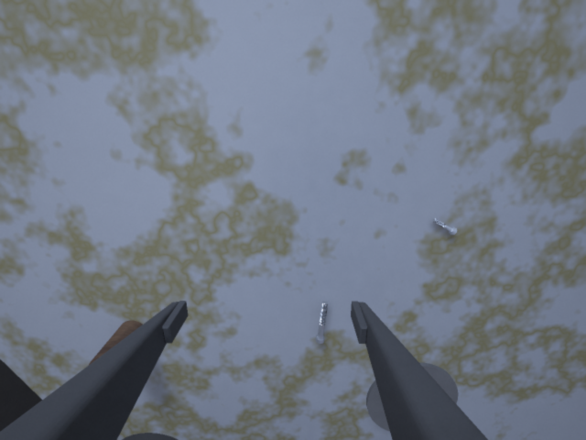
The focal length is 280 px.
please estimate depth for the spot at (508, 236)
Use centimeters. 21.7
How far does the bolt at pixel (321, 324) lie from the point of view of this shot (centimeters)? 23.3
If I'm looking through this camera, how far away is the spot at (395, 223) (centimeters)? 21.2
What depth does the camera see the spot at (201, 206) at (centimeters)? 20.5
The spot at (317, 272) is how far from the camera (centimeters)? 22.4
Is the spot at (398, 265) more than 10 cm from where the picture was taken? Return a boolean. True
